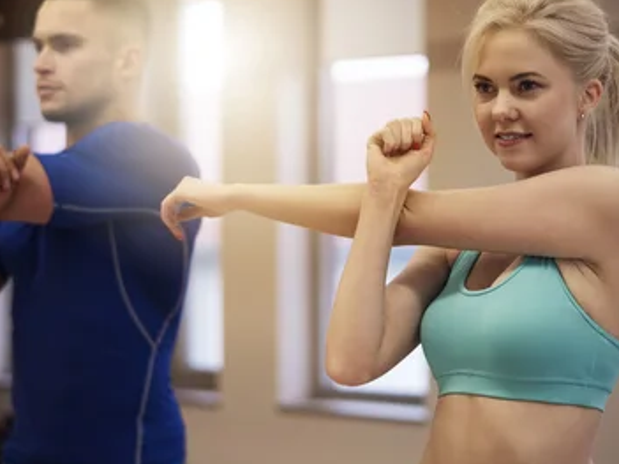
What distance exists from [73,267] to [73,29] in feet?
1.52

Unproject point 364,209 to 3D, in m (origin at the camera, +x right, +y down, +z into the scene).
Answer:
(0.07, -0.03, 1.44)

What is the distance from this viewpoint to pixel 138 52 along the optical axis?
2191mm

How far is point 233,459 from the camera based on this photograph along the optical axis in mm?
5017

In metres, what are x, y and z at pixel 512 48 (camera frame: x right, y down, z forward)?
(0.24, -0.22, 1.43)

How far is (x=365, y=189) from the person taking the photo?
1.46 metres

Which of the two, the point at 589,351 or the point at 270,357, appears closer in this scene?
the point at 589,351

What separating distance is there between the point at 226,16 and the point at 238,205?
3.52 metres

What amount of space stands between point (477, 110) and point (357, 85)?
3008mm

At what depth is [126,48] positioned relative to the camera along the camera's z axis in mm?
2172

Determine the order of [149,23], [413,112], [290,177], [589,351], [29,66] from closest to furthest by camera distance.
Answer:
1. [589,351]
2. [149,23]
3. [413,112]
4. [290,177]
5. [29,66]

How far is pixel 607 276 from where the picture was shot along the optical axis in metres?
1.40

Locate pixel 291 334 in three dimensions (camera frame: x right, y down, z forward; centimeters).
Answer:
(-7, 43, 494)

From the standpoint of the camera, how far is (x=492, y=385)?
1.40 m

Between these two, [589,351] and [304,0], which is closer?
[589,351]

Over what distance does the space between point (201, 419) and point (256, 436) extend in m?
0.29

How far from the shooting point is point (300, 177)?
471cm

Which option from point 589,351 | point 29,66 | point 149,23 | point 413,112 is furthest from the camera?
point 29,66

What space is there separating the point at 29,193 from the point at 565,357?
0.91 metres

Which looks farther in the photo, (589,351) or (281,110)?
(281,110)

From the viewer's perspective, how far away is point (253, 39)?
4.92 metres

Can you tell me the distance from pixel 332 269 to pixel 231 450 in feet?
2.92

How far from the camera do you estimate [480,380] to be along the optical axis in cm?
141
